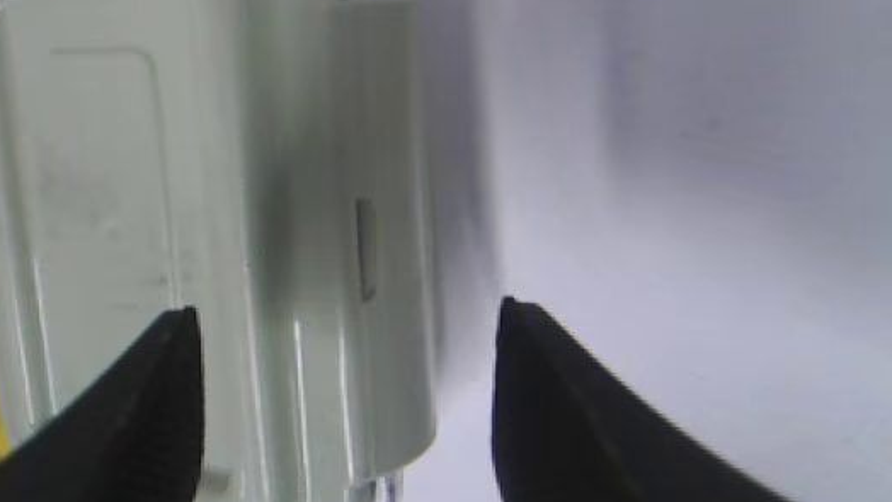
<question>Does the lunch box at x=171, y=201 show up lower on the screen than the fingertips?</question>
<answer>No</answer>
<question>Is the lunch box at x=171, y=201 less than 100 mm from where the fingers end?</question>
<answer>Yes</answer>
